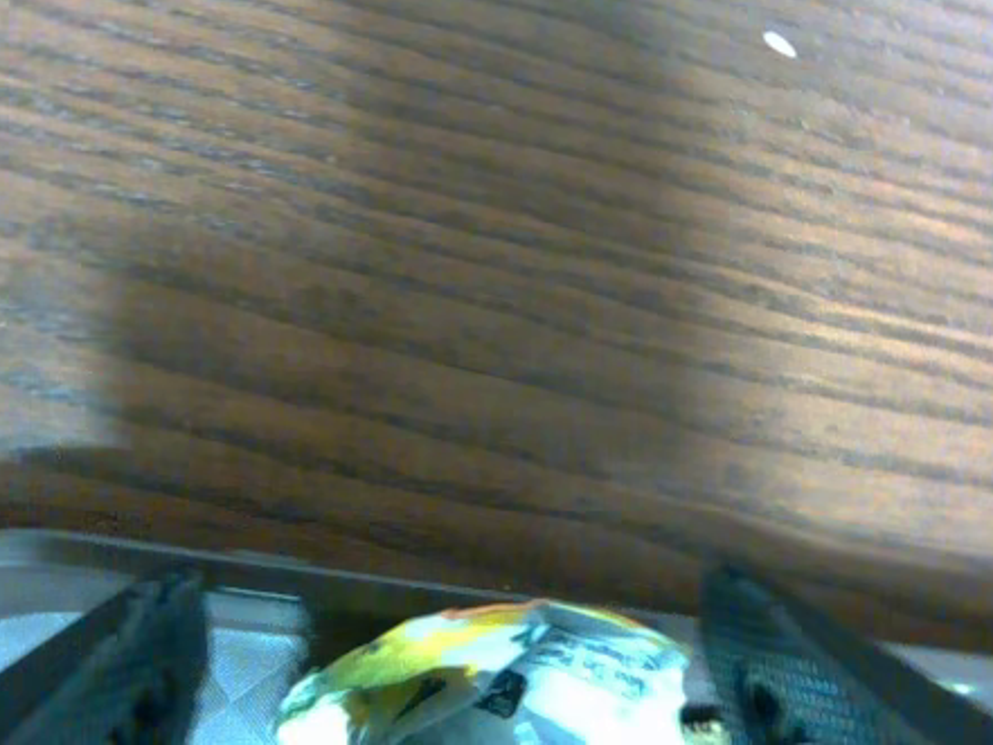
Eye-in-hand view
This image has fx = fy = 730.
in gripper frame, up/down to the white scrap near (773,37)? 6.3cm up
How far forward must the end effector still travel before its fingertips draw level with the white scrap near (773,37)? about 8.3cm
Left/right offset of the white scrap near (773,37) with respect to the end effector? 6.5cm right
